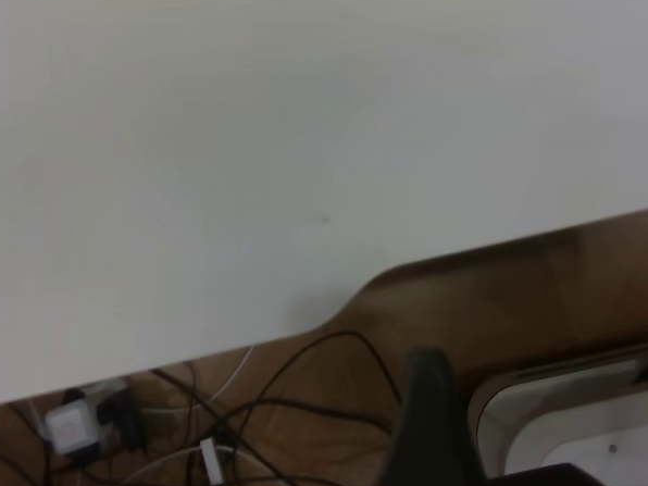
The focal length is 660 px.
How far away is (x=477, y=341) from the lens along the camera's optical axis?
0.886 metres

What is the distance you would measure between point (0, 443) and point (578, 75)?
0.814 metres

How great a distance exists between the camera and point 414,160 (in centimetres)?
35.2

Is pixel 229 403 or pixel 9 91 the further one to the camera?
pixel 229 403

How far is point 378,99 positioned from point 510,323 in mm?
606

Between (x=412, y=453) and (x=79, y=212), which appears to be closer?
(x=412, y=453)

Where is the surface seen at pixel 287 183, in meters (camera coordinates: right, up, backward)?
(-0.019, 0.032, -0.355)

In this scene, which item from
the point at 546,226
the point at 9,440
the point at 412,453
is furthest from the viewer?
the point at 9,440

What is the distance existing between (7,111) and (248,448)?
605mm

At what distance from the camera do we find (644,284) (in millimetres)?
900

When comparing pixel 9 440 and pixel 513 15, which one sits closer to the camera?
pixel 513 15

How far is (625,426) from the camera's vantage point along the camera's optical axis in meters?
0.715

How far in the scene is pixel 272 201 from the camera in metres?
0.355

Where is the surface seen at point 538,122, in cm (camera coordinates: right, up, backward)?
(11.3, 6.4, -35.1)

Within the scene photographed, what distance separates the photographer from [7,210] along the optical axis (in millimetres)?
360

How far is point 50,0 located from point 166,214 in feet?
0.428

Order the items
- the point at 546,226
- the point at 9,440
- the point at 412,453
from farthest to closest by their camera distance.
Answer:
the point at 9,440 > the point at 546,226 > the point at 412,453

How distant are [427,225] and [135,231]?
15.5cm

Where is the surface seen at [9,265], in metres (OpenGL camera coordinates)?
(-0.167, -0.012, -0.358)

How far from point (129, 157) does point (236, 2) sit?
101mm

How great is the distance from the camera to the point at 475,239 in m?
0.345

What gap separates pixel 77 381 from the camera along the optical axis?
0.353 m

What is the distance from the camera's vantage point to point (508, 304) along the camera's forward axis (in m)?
0.890
